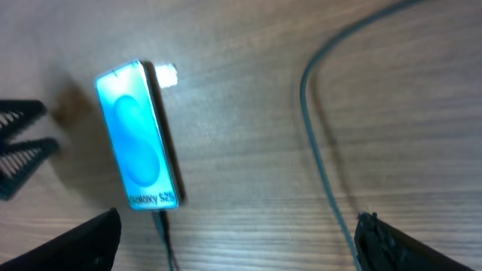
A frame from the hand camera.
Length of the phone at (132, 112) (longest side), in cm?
14.6

